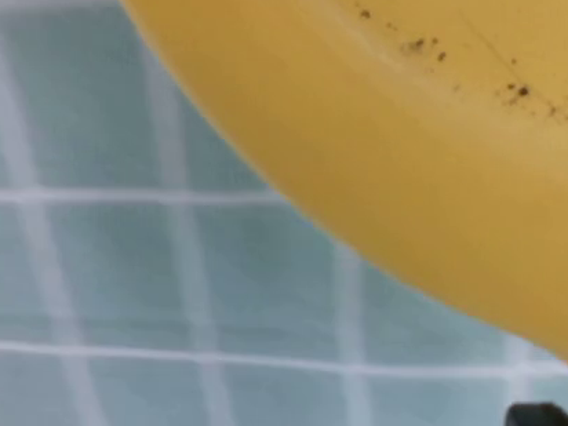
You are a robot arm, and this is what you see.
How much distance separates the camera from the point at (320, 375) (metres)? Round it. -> 0.24 metres
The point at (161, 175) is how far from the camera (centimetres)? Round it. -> 22 centimetres
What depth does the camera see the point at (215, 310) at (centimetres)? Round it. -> 24 centimetres
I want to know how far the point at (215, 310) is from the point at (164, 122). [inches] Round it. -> 2 inches
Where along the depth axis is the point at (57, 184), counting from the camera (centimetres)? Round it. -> 23 centimetres
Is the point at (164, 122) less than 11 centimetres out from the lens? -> no
